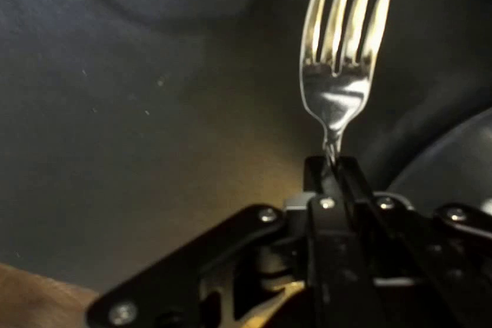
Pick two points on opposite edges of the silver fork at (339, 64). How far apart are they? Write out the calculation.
Actual size ~ 2.7 cm
Opposite edges: (301, 56), (373, 71)
Apparent size = sqrt((373 - 301)**2 + (71 - 56)**2) = 74 px
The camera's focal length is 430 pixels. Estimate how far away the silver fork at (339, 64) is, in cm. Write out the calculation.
Depth = focal length * actual size / apparent size = 430 * 2.7 / 74 = 15.7 cm
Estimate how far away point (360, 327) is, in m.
0.072
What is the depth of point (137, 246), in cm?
29.3
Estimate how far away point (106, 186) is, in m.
0.262
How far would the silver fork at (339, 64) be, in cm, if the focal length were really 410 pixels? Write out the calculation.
Depth = focal length * actual size / apparent size = 410 * 2.7 / 74 = 15.0 cm
